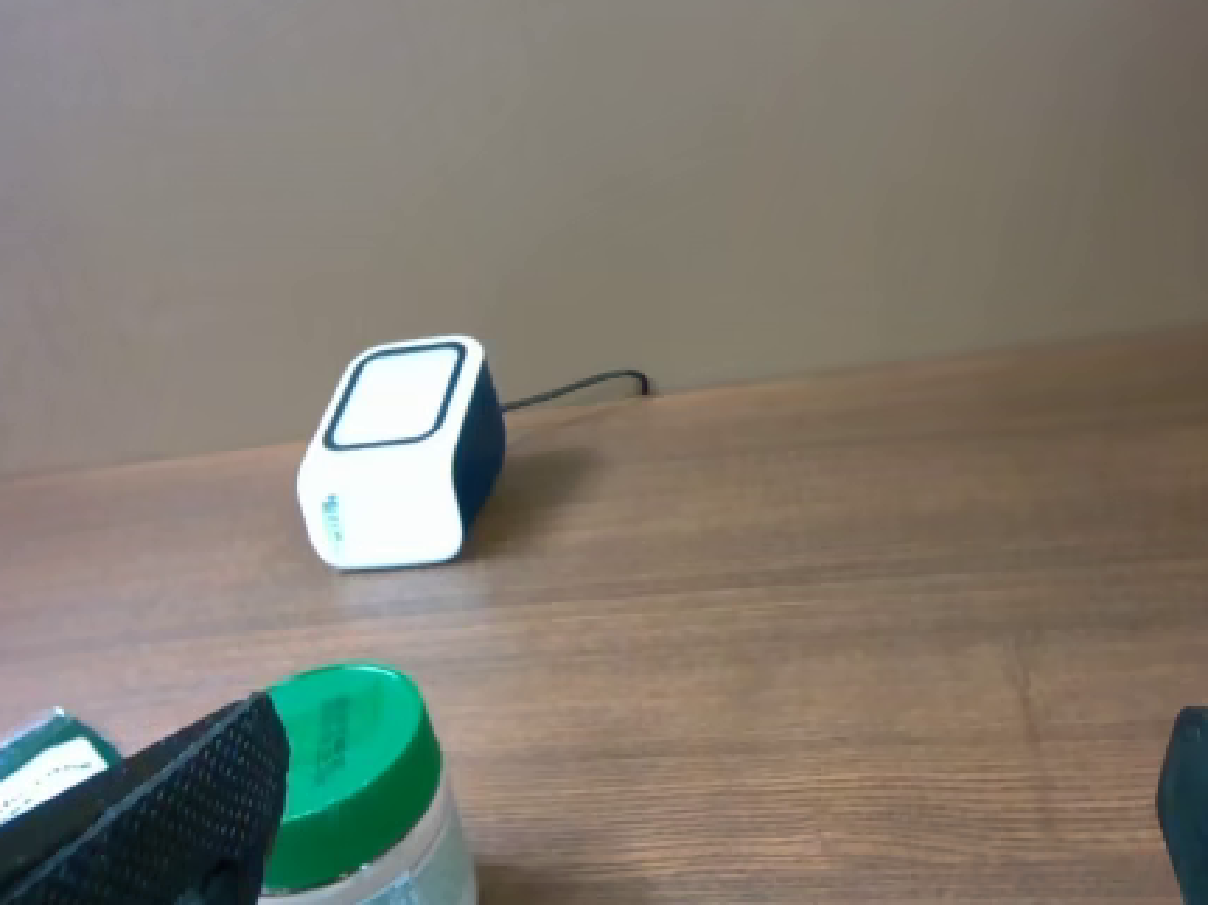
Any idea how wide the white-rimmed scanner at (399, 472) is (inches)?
4.2 in
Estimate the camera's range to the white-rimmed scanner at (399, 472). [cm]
47.4 cm
